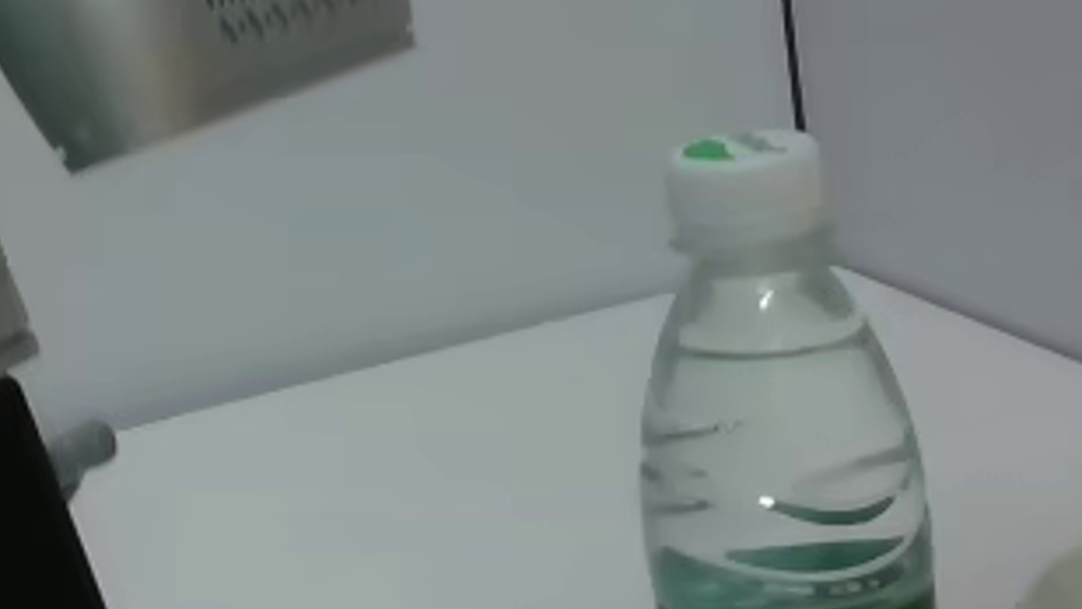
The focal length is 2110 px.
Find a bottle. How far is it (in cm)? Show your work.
Location: (796, 593)
Opposite edges: (654, 571), (933, 541)
Size in pixels = √((933 - 654)² + (571 - 541)²) = 281 px
Actual size ≈ 5.8 cm
Depth = focal length × actual size / size in pixels = 2110 × 5.8 / 281 = 43.6 cm
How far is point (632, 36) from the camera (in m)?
0.929
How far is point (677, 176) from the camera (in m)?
0.432
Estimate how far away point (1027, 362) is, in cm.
80.3
